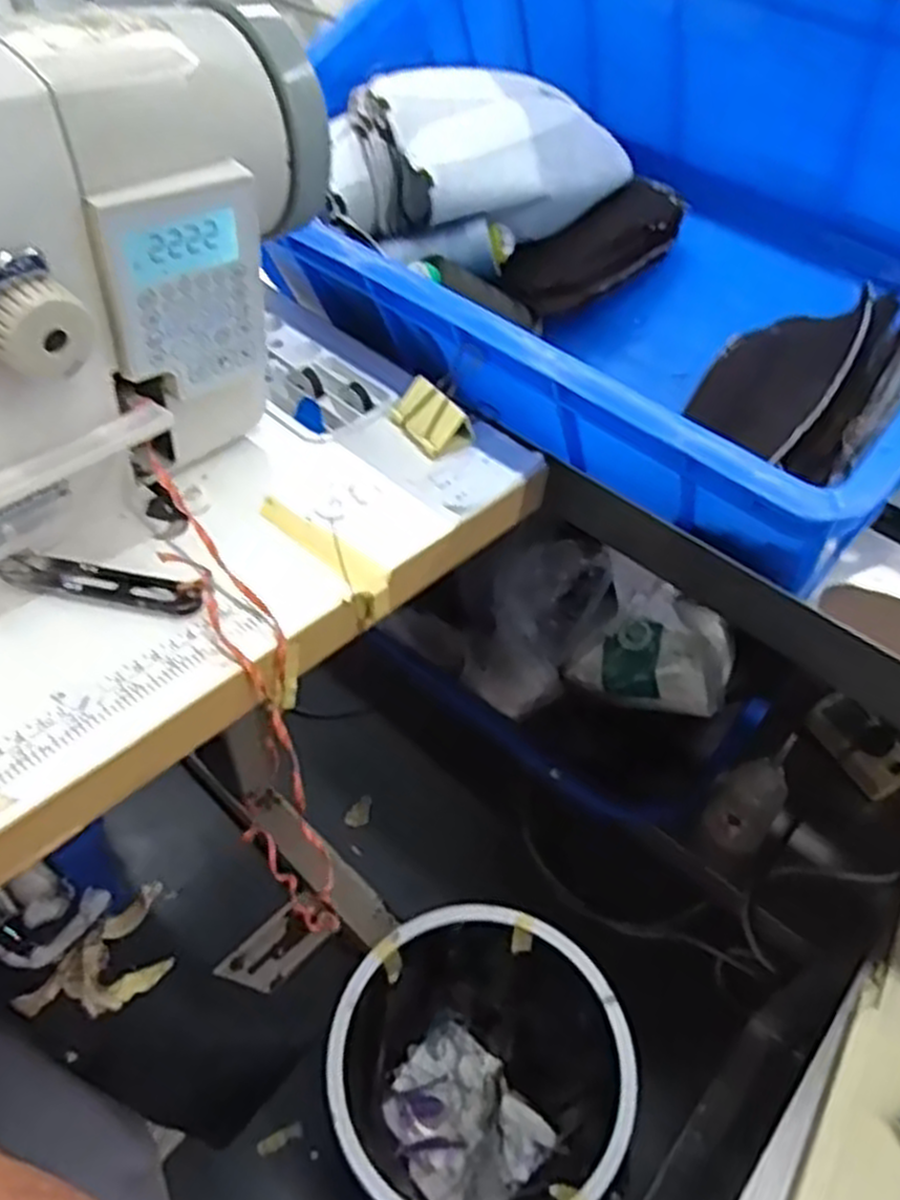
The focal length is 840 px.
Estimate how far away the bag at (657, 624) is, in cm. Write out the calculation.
Edges: (576, 650), (723, 701)
True span ~ 15.1 cm
Apparent span = sqrt((723 - 576)**2 + (701 - 650)**2) = 156 px
Distance = focal length * true span / apparent span = 840 * 15.1 / 156 = 81.3 cm
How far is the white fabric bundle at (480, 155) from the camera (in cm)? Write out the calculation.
Edges: (330, 165), (631, 161)
True span ~ 23.6 cm
Apparent span = sqrt((631 - 330)**2 + (165 - 161)**2) = 301 px
Distance = focal length * true span / apparent span = 840 * 23.6 / 301 = 65.9 cm
